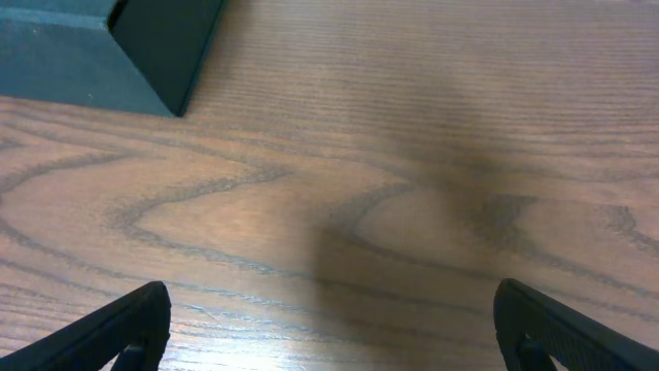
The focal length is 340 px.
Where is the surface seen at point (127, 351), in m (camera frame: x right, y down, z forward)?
(-0.051, 0.043, 0.085)

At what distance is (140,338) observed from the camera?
85 millimetres

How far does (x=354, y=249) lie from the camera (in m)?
0.201

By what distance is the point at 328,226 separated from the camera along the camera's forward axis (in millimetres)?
207

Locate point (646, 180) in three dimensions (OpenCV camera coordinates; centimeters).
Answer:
(20.4, -0.2, 21.1)

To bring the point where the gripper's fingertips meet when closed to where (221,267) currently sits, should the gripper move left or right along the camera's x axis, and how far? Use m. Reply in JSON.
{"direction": "left", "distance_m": 0.062}

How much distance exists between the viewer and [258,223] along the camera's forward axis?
0.209 metres

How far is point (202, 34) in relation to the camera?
25.1 cm

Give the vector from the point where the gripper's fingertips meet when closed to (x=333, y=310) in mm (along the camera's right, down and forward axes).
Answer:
(4, 37, 94)

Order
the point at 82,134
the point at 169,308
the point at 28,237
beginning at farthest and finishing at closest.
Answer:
the point at 82,134
the point at 28,237
the point at 169,308

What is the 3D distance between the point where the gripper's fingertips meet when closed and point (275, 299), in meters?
0.106

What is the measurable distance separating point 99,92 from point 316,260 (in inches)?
7.05

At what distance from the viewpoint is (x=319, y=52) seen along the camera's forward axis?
258 millimetres

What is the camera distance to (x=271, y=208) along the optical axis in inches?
8.34

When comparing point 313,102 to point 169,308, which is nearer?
point 169,308

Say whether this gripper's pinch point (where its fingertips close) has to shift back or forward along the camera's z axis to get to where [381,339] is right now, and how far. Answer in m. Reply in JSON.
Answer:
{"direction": "forward", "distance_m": 0.088}

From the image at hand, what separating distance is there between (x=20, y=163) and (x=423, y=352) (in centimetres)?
28.8

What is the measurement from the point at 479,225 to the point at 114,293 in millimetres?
222

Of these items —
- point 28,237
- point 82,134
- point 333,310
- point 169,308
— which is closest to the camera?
point 169,308

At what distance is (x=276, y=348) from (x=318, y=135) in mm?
134

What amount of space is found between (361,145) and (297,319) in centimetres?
11.7

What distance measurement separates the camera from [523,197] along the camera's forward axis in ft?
0.688

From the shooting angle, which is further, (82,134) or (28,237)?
(82,134)

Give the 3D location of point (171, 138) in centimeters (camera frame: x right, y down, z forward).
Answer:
(-10.8, -3.2, 23.3)

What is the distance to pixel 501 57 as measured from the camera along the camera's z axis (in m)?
0.251

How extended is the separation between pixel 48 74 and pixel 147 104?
5.8 cm
